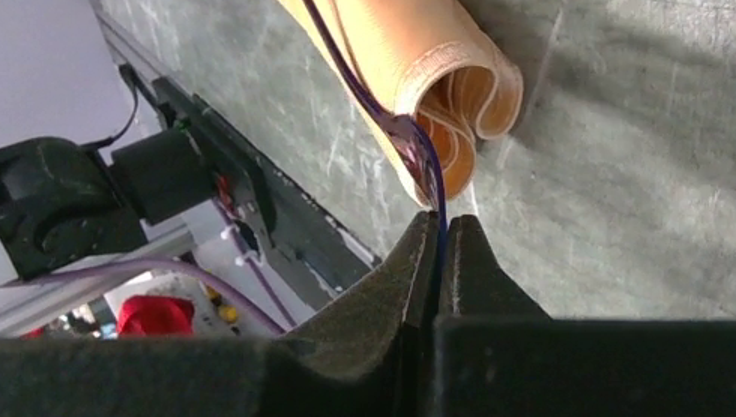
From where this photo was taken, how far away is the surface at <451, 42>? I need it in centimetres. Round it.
15 centimetres
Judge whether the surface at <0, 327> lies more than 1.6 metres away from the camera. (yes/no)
no
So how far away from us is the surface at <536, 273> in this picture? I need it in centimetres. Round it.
21 centimetres
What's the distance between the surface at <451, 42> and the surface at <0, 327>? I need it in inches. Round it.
31 inches
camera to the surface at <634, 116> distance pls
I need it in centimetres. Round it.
14 centimetres
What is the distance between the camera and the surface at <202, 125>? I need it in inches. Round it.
20 inches
